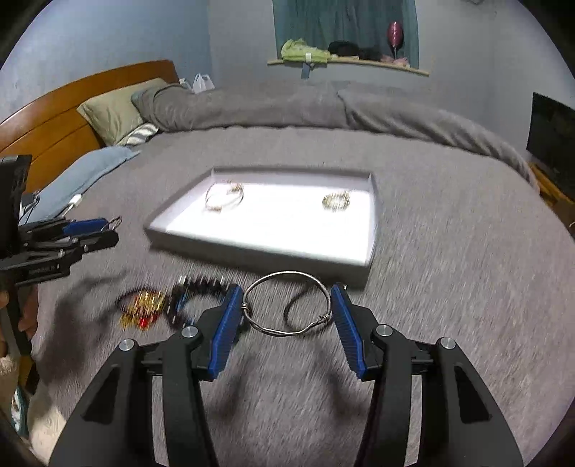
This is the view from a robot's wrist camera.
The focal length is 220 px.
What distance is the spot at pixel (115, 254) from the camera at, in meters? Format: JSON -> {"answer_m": 0.270}
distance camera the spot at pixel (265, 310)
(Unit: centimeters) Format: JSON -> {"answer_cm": 18.8}
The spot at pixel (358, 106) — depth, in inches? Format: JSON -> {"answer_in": 24.0}
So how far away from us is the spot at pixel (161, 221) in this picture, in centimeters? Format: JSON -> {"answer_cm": 30.0}
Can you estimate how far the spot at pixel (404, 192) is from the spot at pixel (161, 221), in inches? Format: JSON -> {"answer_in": 15.4}
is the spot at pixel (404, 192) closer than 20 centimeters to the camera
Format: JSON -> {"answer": false}
